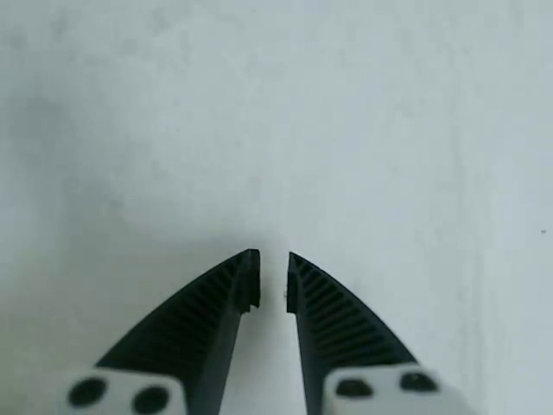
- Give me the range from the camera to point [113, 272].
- 142 millimetres
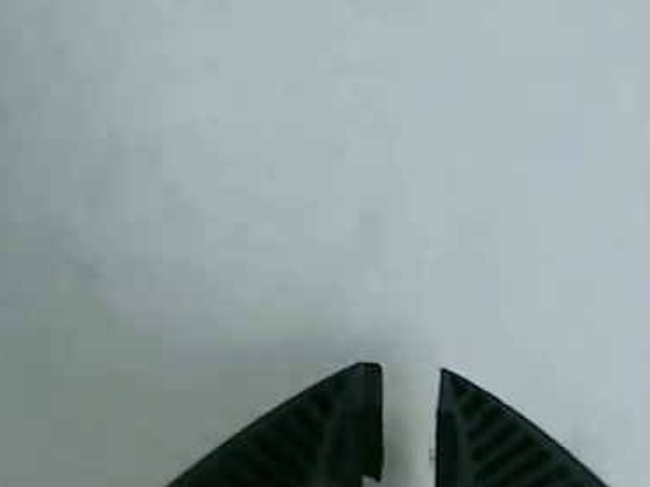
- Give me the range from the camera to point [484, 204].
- 142 millimetres
